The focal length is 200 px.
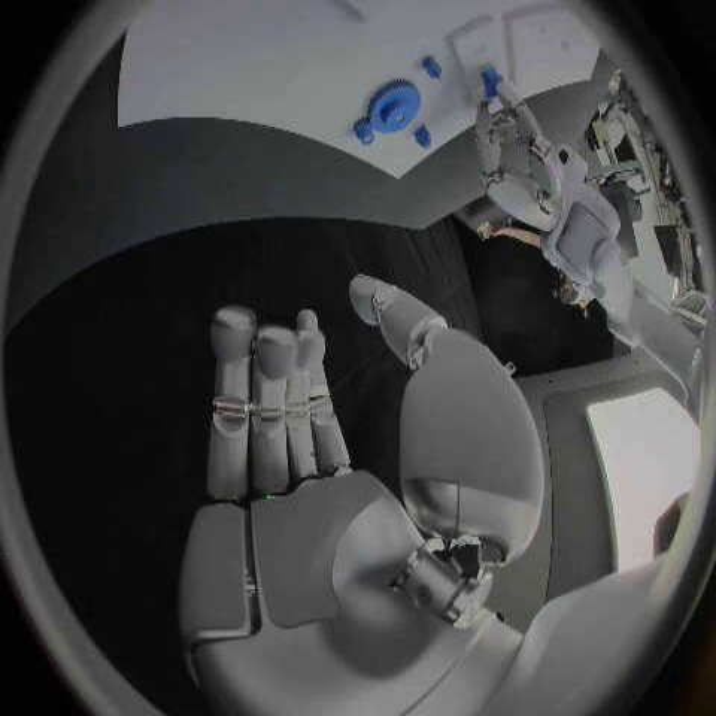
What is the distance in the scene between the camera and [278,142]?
0.158 metres

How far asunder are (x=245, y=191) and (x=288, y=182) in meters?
0.060

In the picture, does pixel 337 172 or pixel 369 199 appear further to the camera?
pixel 369 199

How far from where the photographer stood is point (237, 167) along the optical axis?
6.32 inches

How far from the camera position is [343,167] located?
0.807ft

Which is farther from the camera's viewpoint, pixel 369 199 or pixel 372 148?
pixel 369 199

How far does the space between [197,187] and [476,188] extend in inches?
27.40

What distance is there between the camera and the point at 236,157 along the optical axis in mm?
147

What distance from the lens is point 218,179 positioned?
159 millimetres

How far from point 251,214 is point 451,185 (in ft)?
1.591

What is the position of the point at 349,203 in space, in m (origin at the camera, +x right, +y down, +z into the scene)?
(-0.005, -0.246, 0.358)

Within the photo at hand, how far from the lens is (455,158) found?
0.298m

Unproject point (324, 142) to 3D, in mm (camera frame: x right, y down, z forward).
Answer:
(-33, -204, 185)

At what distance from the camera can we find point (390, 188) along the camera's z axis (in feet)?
1.170

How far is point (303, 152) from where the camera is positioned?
18.9 centimetres

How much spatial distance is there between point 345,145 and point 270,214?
0.468 feet

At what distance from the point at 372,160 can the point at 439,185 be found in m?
0.267

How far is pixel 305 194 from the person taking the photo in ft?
0.892

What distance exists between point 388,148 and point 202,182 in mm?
246

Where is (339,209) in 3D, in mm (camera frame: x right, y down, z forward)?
(-26, -240, 367)
